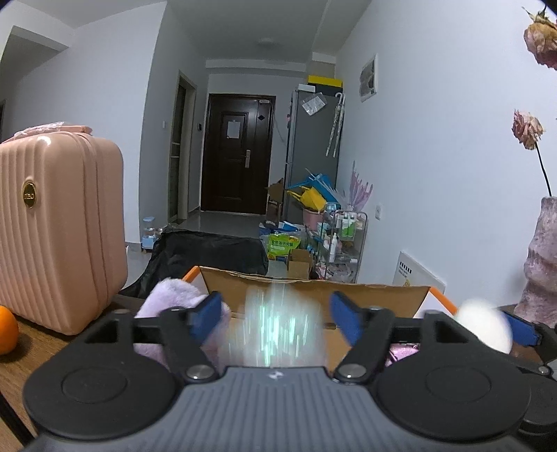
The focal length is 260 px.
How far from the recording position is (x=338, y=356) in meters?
0.27

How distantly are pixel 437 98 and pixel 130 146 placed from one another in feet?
8.04

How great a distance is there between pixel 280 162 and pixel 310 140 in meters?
1.79

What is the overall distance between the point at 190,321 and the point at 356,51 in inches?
107.92

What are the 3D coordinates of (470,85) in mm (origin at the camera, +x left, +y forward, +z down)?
(-730, 662, -556)

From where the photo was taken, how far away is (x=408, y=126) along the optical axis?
1.20 m

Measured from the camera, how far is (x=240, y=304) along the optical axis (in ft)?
1.09

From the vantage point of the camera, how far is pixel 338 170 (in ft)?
8.78

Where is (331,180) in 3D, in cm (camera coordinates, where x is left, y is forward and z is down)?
(-58.4, 271.4, -55.2)

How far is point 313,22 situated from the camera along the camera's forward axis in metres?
2.24

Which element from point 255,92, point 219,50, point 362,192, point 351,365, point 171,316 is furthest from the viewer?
point 255,92

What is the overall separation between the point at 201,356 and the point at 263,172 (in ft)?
14.63

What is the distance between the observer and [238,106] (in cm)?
405.4

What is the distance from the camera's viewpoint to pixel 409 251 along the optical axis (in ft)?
3.87

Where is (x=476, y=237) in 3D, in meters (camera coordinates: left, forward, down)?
(-0.685, 0.707, 0.018)

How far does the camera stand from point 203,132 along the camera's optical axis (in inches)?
162.59

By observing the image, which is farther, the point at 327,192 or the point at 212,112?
the point at 212,112

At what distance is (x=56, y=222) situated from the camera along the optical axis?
0.590 ft

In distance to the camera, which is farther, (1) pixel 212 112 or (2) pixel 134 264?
(1) pixel 212 112

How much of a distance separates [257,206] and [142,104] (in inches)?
110.85

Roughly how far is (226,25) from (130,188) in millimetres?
2293

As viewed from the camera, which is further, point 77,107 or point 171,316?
point 77,107

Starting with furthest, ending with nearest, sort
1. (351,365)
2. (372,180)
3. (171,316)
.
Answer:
(372,180)
(171,316)
(351,365)
